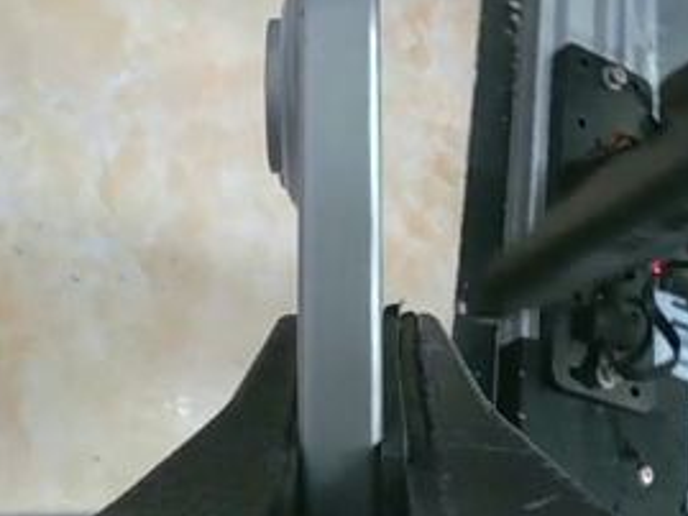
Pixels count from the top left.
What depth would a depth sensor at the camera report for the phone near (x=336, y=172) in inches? 4.0 inches
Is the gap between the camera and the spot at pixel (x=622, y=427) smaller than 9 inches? nope
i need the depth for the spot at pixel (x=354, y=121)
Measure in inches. 4.0 inches
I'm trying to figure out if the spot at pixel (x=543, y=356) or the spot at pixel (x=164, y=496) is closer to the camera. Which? the spot at pixel (x=164, y=496)
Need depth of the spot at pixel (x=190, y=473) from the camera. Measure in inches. 3.6 inches
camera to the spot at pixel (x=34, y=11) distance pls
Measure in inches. 17.8 inches
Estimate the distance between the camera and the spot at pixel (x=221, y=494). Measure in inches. 3.4 inches
